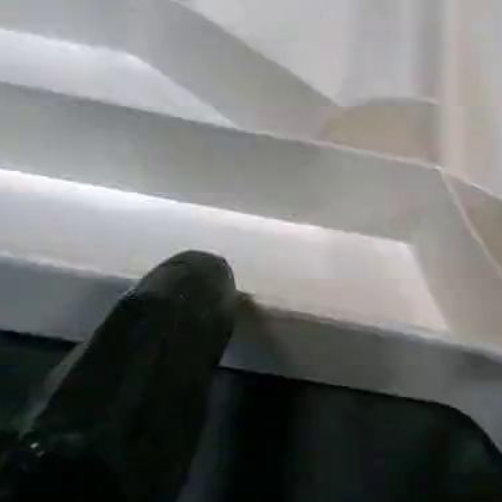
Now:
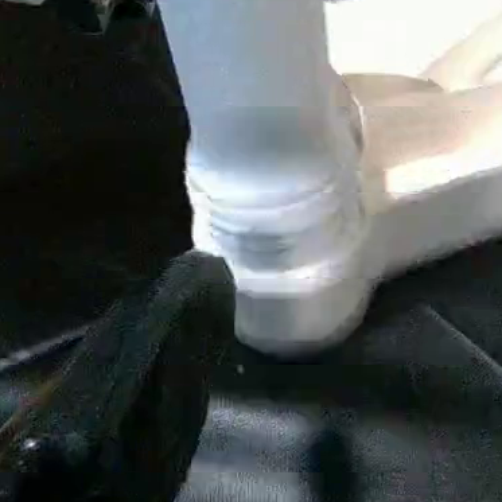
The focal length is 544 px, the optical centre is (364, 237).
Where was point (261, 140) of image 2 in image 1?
out of view
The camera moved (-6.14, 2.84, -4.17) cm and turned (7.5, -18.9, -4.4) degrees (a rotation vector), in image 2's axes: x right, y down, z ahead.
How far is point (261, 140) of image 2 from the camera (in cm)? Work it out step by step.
In image 1: out of view, so can't triangulate
Depth by eye ~ 12.5 cm
